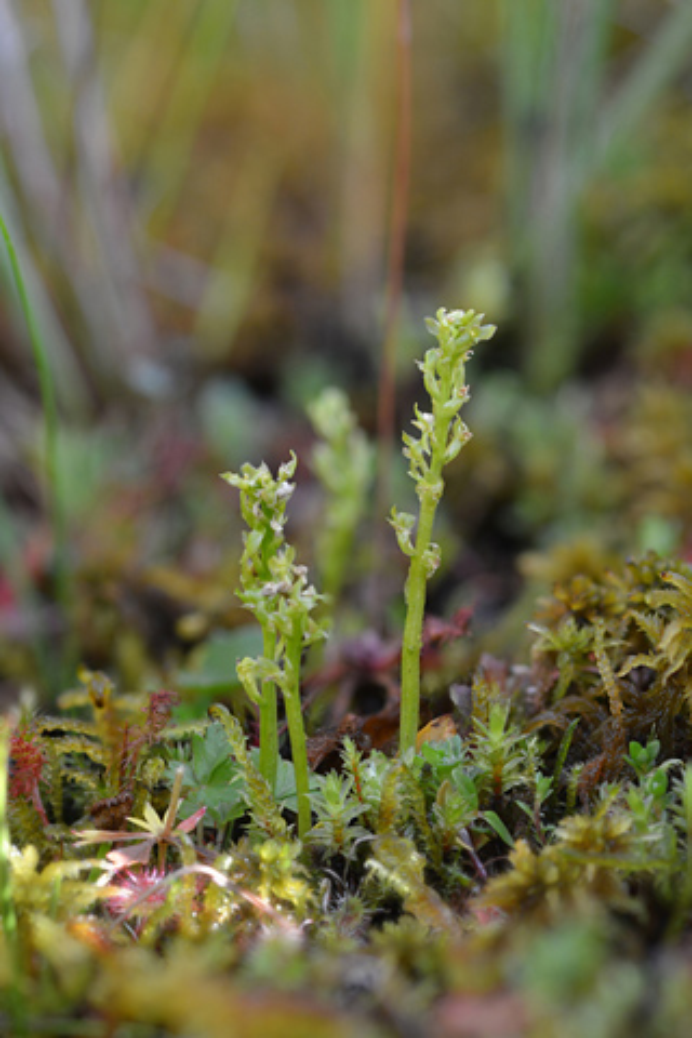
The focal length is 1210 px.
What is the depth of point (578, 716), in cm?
16.3
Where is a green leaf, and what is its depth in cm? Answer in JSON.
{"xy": [213, 779], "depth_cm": 15.8}
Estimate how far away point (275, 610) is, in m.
0.15
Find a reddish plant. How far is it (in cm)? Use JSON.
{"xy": [27, 768], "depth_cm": 15.6}
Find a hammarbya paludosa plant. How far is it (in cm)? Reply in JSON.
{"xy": [429, 483], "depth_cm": 14.9}
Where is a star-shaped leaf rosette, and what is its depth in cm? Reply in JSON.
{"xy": [150, 833], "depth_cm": 15.1}
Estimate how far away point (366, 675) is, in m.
0.20
